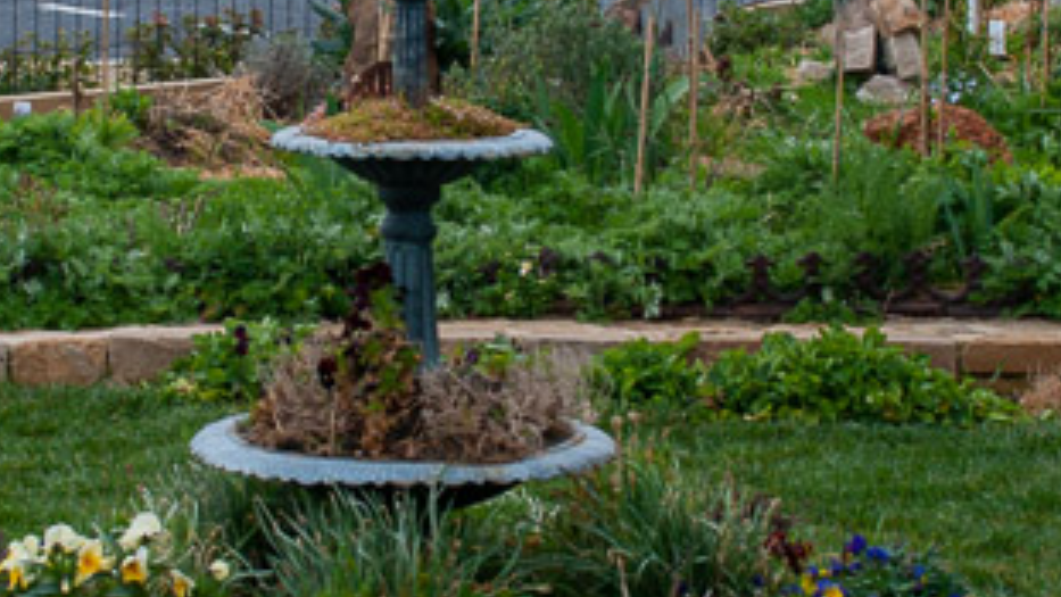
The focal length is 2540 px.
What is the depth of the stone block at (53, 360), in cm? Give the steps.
Edge pixels: (9, 360), (108, 360)
Actual size ≈ 27.3 cm
Apparent size = 108 - 9 = 99 px
Depth = focal length · actual size / apparent size = 2540 · 27.3 / 99 = 700.4 cm
